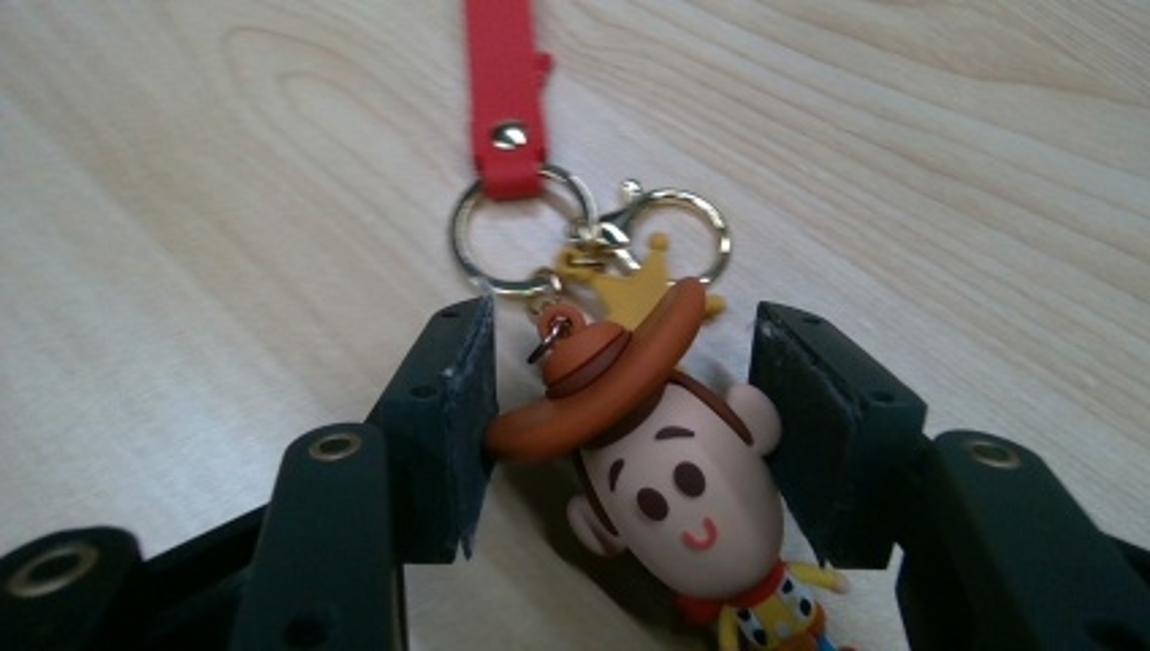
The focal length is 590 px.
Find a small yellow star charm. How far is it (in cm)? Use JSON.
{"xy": [627, 294], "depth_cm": 11.3}
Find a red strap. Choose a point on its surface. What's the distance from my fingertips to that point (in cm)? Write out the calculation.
Where the fingertips would meet: pixel (620, 359), depth: about 11.2 cm
Red strap: pixel (508, 66), depth: about 13.3 cm
Forward = object depth - fingertip depth = 13.3 - 11.2 = 2.1 cm
Right of the fingertips: about -2.4 cm
Down from the fingertips: about -6.5 cm
Total distance = sqrt(forward^2 + right^2 + down^2) = sqrt(2.1^2 + (-2.4)^2 + (-6.5)^2) = 7.2 cm
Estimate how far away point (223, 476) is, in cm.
10.4
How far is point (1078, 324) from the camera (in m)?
0.118
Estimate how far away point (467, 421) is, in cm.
7.7
